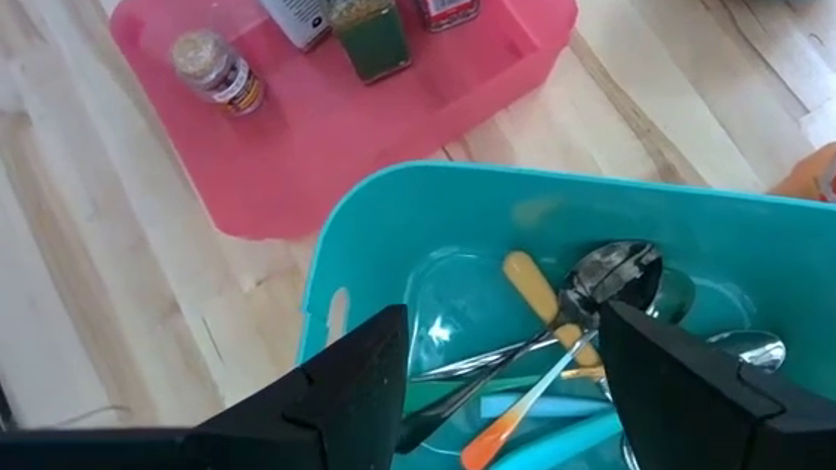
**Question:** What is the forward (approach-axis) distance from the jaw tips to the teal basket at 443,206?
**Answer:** 16.1 centimetres in the pointing direction.

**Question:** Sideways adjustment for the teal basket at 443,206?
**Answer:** Approximately 2.5 centimetres left.

